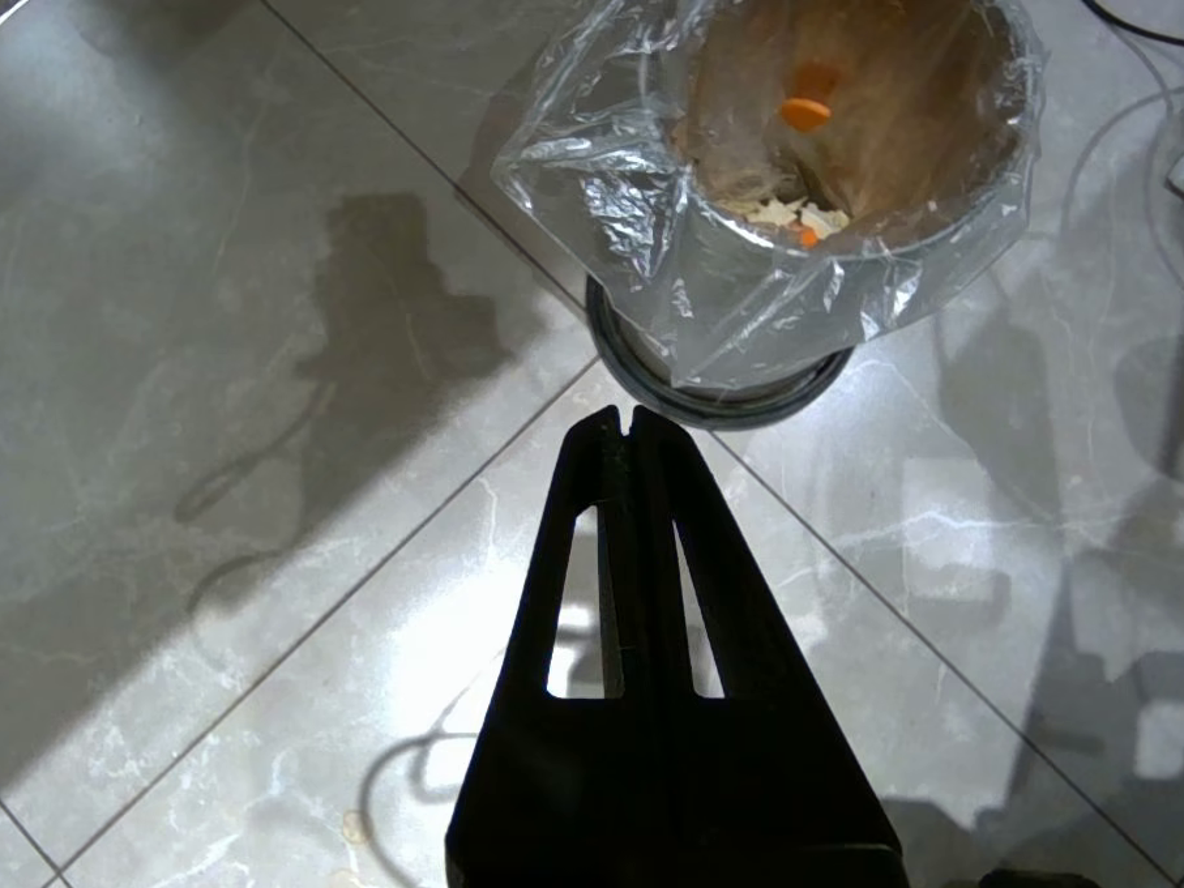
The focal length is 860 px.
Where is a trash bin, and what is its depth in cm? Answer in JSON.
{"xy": [763, 301], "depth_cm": 40.3}
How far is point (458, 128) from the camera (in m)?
0.750
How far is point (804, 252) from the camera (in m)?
0.397
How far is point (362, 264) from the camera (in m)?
0.728
